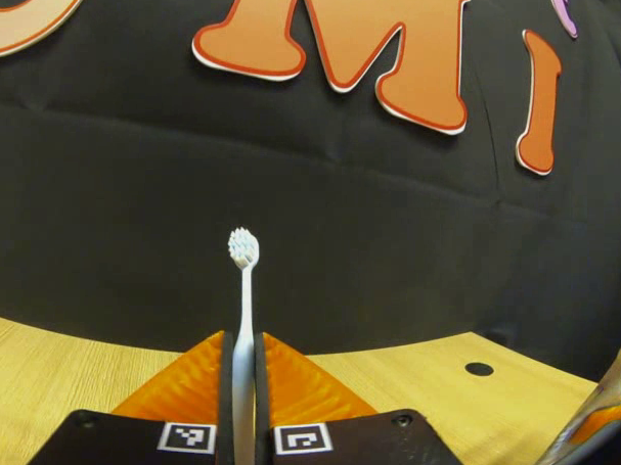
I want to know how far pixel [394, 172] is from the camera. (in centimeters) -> 42.7cm
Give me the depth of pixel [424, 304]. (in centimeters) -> 53.3cm
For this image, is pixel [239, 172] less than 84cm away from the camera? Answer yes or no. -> yes
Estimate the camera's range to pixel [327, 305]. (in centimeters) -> 45.1cm
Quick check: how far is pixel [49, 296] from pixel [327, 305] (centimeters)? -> 37.2cm
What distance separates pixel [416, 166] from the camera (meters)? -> 0.439m
